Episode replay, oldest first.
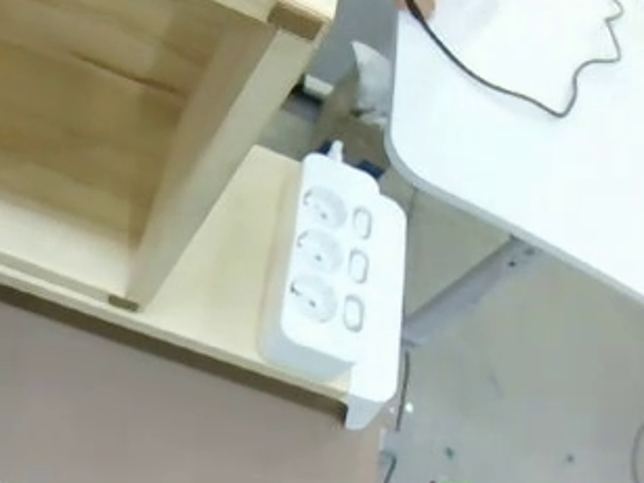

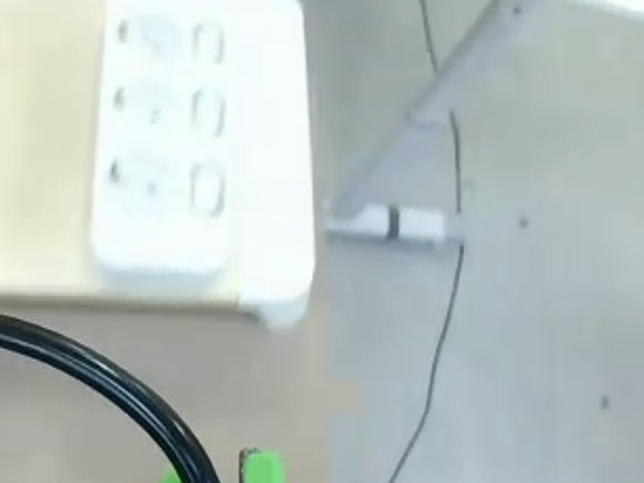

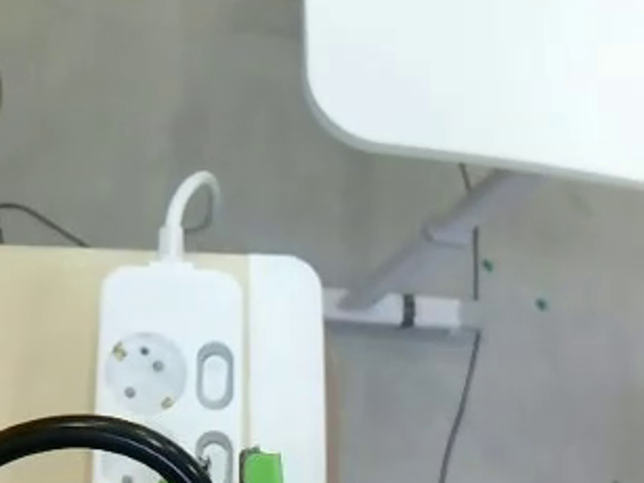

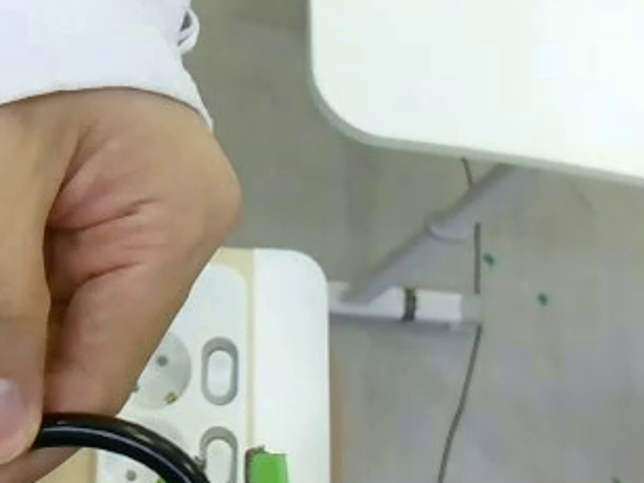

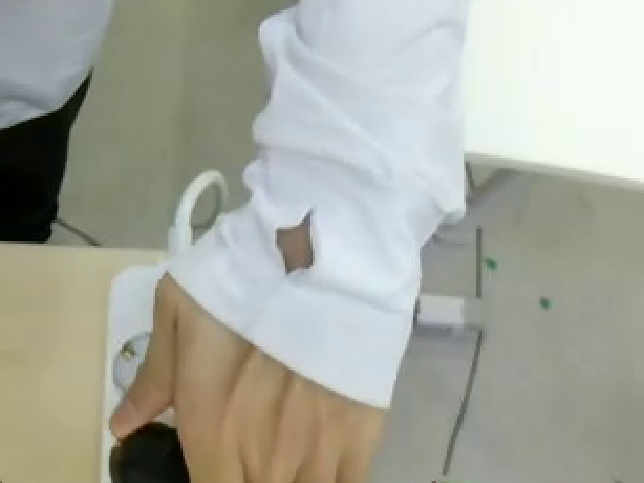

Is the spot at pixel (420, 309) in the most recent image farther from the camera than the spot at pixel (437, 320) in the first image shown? Yep.
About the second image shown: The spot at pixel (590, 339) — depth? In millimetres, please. 1561
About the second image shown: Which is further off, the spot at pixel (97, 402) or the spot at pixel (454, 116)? spot at pixel (454, 116)
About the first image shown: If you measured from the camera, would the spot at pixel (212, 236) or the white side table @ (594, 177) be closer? spot at pixel (212, 236)
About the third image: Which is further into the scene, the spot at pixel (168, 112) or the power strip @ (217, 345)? spot at pixel (168, 112)
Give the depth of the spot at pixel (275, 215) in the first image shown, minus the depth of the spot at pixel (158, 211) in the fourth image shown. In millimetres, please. 448
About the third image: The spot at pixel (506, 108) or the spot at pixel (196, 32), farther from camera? spot at pixel (196, 32)
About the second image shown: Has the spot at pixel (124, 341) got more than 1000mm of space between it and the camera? Nope.
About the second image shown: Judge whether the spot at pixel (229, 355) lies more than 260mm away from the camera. Yep.
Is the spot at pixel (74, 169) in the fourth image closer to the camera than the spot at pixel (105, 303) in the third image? Yep.
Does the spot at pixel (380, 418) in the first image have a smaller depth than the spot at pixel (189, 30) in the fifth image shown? Yep.
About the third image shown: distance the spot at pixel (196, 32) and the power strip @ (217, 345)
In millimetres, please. 1342
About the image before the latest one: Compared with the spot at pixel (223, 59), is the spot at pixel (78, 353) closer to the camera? Yep.
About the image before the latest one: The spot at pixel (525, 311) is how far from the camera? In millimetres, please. 1532
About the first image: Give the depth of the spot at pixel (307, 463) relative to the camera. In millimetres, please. 572
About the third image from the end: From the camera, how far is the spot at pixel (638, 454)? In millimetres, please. 1501
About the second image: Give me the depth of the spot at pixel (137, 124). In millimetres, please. 368
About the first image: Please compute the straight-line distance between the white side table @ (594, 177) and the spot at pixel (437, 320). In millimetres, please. 362
